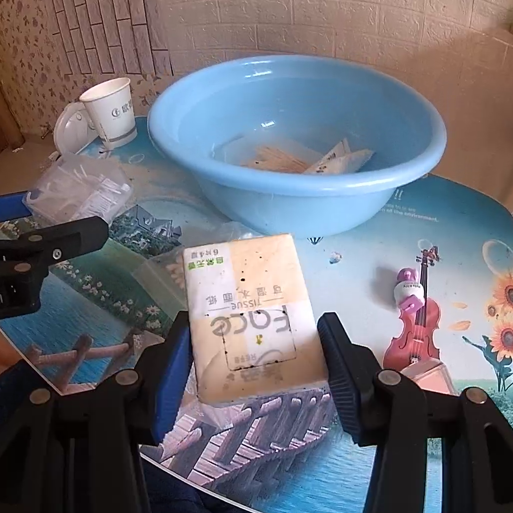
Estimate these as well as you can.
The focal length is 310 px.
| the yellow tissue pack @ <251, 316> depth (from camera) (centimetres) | 10.4 |
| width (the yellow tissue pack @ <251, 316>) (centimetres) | 4.3 |
